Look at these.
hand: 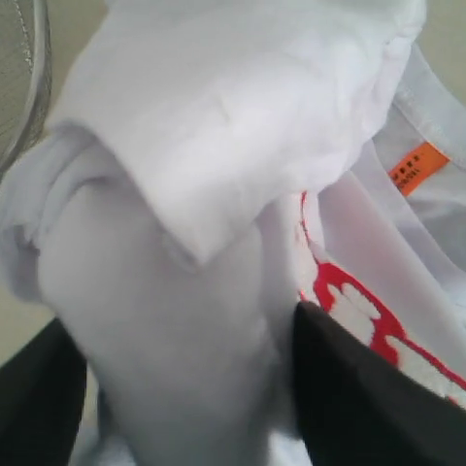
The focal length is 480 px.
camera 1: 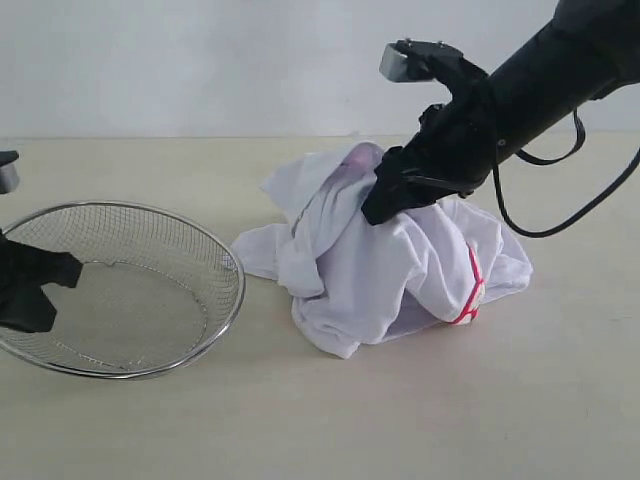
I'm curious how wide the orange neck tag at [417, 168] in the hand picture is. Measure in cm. 1.6 cm
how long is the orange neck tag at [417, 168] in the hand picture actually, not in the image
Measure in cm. 2.7 cm
